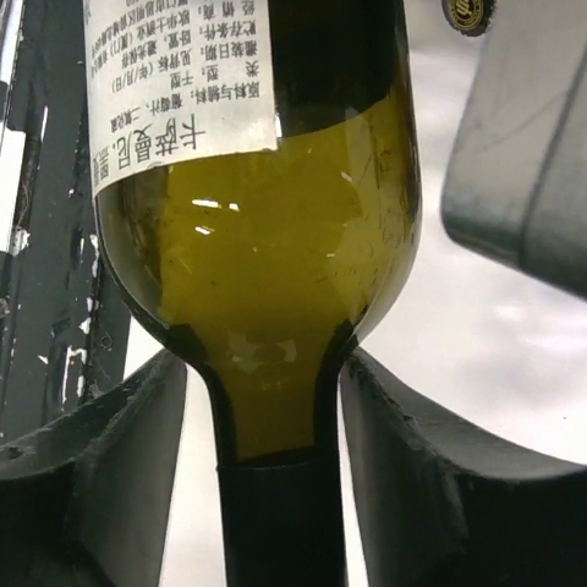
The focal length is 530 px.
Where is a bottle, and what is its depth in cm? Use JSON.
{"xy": [261, 239], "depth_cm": 10.0}
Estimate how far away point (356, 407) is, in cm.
11.2
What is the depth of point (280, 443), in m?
0.11
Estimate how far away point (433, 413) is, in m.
0.10
